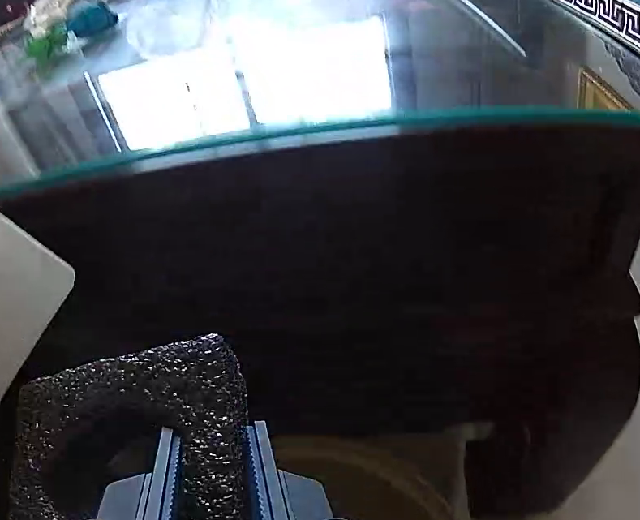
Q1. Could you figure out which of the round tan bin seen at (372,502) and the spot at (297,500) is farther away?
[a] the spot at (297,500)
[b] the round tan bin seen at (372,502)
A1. b

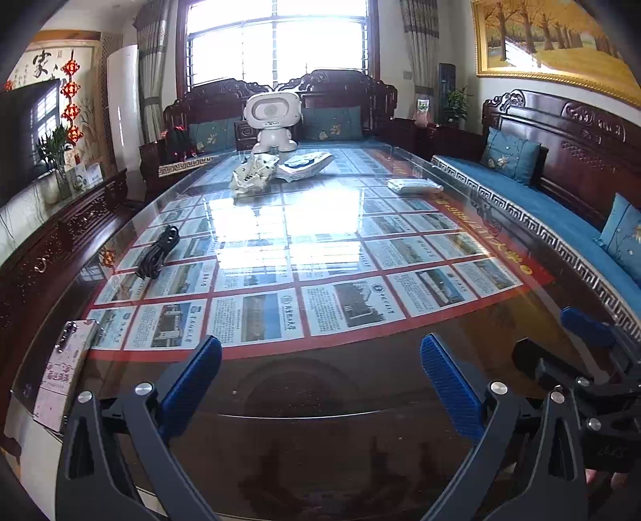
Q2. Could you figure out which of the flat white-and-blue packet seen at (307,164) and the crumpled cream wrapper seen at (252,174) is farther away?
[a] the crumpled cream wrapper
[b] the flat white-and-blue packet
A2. b

